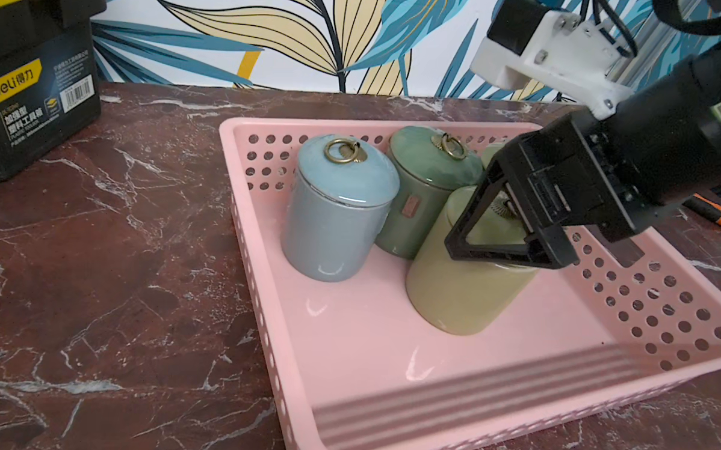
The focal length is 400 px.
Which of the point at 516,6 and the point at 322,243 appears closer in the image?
the point at 516,6

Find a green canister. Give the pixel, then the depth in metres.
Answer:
[422, 188], 0.340 metres

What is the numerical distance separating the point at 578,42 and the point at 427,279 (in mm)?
172

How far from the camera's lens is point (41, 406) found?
20.7cm

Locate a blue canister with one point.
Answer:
(333, 220)

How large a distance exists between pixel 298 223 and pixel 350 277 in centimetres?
7.0

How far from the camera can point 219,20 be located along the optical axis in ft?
1.61

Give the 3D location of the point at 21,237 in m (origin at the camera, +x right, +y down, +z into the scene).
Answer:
(-0.265, 0.008, 0.276)

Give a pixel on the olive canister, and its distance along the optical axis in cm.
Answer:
(459,287), 31.7 cm

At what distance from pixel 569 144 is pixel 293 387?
0.18 m

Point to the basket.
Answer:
(497, 417)

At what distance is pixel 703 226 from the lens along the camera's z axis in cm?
60.9

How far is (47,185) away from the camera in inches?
12.52

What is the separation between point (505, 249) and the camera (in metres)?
0.26

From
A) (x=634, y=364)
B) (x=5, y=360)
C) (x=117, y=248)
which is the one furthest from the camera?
(x=634, y=364)

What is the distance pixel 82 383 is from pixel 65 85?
25.7 centimetres

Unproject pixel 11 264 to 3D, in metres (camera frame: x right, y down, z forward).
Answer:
(-0.258, 0.027, 0.259)

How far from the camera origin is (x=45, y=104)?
31.8 centimetres

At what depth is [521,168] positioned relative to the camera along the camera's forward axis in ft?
0.78

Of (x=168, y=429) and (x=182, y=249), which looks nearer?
(x=168, y=429)

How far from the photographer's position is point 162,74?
497mm
